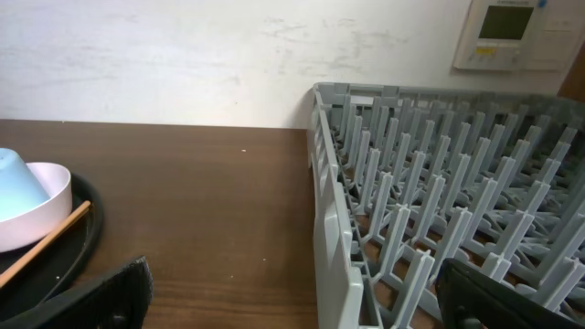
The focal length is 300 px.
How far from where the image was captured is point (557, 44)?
0.533 m

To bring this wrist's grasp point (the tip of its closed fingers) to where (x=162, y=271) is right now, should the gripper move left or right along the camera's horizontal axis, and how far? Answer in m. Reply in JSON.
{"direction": "left", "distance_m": 0.129}

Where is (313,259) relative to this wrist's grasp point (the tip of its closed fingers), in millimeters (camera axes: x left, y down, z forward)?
(-26, 68, 224)

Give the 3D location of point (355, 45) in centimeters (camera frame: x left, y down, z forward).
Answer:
(-11.9, -21.6, 54.1)

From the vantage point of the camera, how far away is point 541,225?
1.229 ft

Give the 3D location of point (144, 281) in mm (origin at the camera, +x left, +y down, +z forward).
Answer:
(46, 37, 93)

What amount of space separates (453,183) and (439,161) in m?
0.060

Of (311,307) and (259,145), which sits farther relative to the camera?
(259,145)

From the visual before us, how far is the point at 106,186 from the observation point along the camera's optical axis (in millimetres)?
418

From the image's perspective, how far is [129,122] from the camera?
614 mm

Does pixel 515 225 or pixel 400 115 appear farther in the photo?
pixel 400 115

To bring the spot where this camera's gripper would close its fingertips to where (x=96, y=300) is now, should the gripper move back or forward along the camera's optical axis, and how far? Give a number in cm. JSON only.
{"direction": "back", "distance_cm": 2.5}

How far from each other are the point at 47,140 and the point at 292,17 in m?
0.493

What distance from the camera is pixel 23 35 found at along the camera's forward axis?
0.530 m

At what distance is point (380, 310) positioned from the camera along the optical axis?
0.856 ft

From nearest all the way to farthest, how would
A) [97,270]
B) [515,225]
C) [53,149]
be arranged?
[515,225], [97,270], [53,149]

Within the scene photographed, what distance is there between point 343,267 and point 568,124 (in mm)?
566

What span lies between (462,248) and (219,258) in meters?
0.270

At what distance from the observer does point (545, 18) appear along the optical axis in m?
0.512

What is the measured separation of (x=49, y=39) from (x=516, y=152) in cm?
81.5

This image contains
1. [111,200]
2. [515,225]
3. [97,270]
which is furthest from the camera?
[111,200]

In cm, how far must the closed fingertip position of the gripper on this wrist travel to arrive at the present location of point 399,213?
17.9

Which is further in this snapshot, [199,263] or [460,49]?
[460,49]

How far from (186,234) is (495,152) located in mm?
529

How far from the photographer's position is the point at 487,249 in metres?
0.320

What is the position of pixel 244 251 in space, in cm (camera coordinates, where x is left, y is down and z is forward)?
(5.0, 9.7, 32.4)

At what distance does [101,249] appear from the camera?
0.319 m
